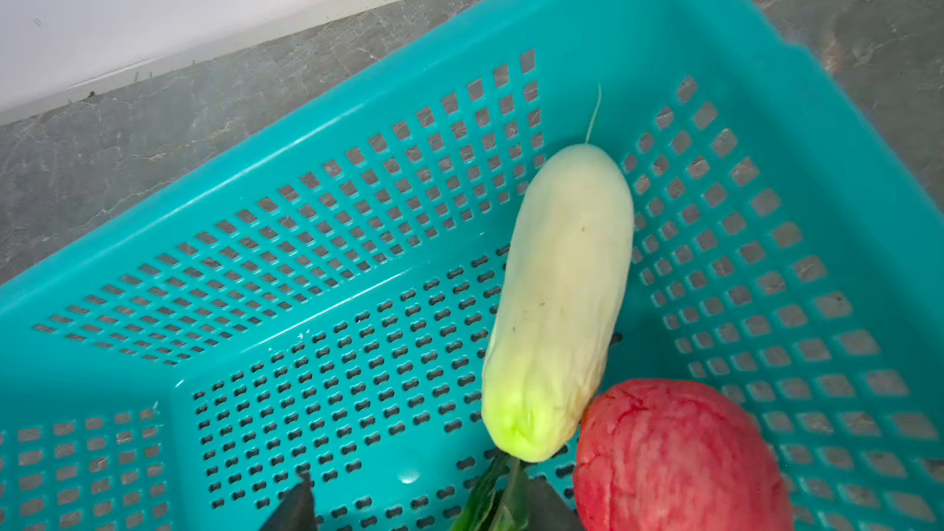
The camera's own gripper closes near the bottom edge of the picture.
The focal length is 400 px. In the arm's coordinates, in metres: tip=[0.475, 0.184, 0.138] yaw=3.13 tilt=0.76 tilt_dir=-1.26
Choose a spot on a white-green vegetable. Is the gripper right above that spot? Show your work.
White-green vegetable: pixel (572, 237)
Where the gripper would land: (481, 440)
Gap right in the picture ≈ 0.047 m
Gap up in the picture ≈ 0.079 m
Picture right, in the arm's axes = (cos(yaw), sin(yaw)) = (cos(3.13), sin(3.13)) = (-1.000, 0.012)
Picture up, in the arm's axes = (-sin(yaw), cos(yaw)) = (-0.012, -1.000)
Move = gap right * picture right + gap up * picture up = 0.047 * (-1.000, 0.012) + 0.079 * (-0.012, -1.000) = (-0.048, -0.078) m
Target = tip + move = (0.475, 0.184) + (-0.048, -0.078) = (0.427, 0.106) m
Distance to move = sqrt((-0.048)^2 + (-0.078)^2) = 0.092 m
Lined up (within 0.02 m)? 0.092 >= 0.02, so no
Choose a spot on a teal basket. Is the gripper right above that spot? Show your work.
Teal basket: pixel (251, 338)
Where the gripper would land: (481, 440)
Gap right in the picture ≈ -0.139 m
Gap up in the picture ≈ 0.053 m
Picture right, in the arm's axes = (cos(yaw), sin(yaw)) = (cos(3.13), sin(3.13)) = (-1.000, 0.012)
Picture up, in the arm's axes = (-sin(yaw), cos(yaw)) = (-0.012, -1.000)
Move = gap right * picture right + gap up * picture up = -0.139 * (-1.000, 0.012) + 0.053 * (-0.012, -1.000) = (0.138, -0.055) m
Target = tip + move = (0.475, 0.184) + (0.138, -0.055) = (0.613, 0.129) m
Distance to move = sqrt(0.138^2 + (-0.055)^2) = 0.149 m
Lined up (within 0.02 m)? 0.149 >= 0.02, so no
